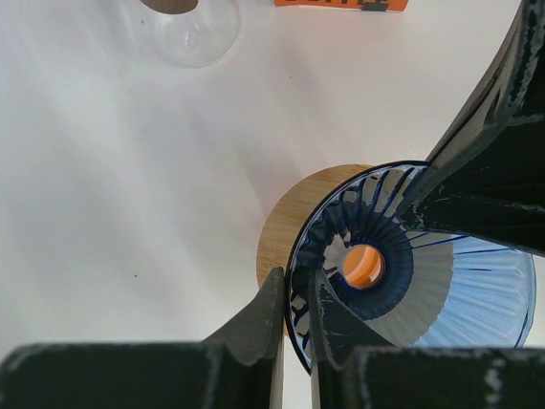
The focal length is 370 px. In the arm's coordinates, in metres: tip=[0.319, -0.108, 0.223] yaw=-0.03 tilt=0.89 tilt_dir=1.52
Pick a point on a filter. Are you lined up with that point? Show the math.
Filter: pixel (437, 290)
Where the gripper would land, going straight down: (298, 276)
Error right in the image ≈ 0.066 m
Error up in the image ≈ -0.011 m
Image right, in the arm's axes = (cos(yaw), sin(yaw)) = (cos(-0.03), sin(-0.03)) = (1.000, -0.030)
Image up, in the arm's axes = (-sin(yaw), cos(yaw)) = (0.030, 1.000)
Move = error right * image right + error up * image up = 0.066 * (1.000, -0.030) + (-0.011) * (0.030, 1.000) = (0.066, -0.013) m
Goal = tip + move = (0.319, -0.108) + (0.066, -0.013) = (0.385, -0.121) m
Distance to move = sqrt(0.066^2 + (-0.013)^2) = 0.067 m
Lined up (within 0.02 m)? 0.067 >= 0.02, so no
